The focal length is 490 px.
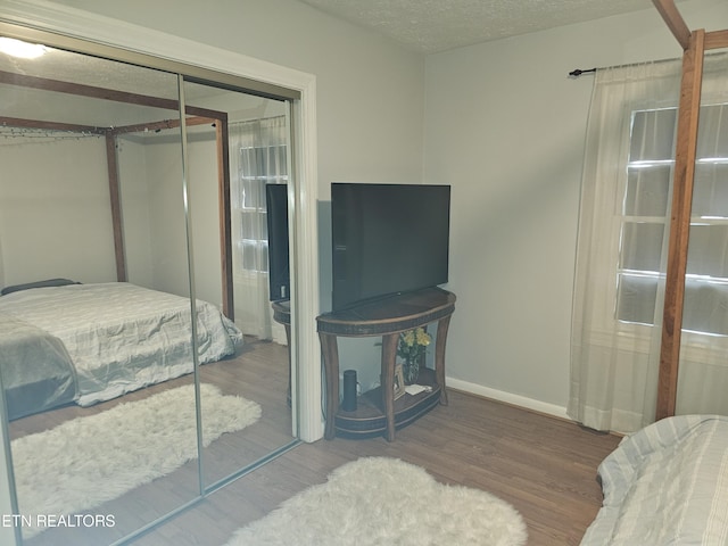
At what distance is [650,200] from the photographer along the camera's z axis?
289 cm

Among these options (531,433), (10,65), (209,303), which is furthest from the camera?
(531,433)

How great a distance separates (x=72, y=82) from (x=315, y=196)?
1344mm

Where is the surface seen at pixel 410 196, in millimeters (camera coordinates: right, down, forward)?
(304, -507, 3250)

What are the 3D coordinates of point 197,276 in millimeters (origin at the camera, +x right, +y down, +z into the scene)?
(-835, 20, 2465)

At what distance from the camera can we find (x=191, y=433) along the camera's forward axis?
8.41 feet

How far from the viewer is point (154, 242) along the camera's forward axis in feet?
7.61

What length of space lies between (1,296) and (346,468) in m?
1.85

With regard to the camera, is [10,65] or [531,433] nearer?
[10,65]

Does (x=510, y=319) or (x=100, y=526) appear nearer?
(x=100, y=526)

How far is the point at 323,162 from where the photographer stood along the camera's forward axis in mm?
2990

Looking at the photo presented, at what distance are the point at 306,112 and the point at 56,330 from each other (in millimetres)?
1693

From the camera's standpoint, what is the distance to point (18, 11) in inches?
64.6

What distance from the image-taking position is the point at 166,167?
7.60 feet

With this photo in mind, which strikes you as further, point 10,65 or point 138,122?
point 138,122

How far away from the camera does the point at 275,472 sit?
2.74m

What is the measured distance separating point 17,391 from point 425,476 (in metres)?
1.96

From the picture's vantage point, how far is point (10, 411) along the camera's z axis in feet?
6.08

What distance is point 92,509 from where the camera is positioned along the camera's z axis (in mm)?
2234

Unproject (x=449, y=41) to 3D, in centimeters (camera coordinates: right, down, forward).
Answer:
(60, -162, 344)

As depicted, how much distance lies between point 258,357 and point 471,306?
171 centimetres

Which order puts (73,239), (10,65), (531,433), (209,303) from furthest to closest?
(531,433)
(209,303)
(73,239)
(10,65)

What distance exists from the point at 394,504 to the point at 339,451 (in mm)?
620
